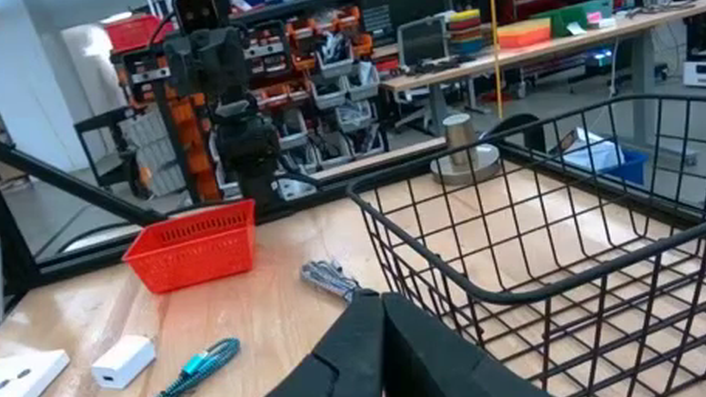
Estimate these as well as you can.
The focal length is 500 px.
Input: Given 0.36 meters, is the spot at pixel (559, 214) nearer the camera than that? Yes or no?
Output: No.
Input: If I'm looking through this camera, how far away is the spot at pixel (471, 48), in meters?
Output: Somewhere near 2.695 meters.
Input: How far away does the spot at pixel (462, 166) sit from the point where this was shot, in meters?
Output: Maybe 0.699 meters.
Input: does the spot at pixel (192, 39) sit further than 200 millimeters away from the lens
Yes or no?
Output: Yes.
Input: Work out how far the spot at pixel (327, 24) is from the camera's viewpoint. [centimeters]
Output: Close to 224.7 centimeters.
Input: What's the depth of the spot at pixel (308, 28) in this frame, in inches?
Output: The depth is 88.0 inches.
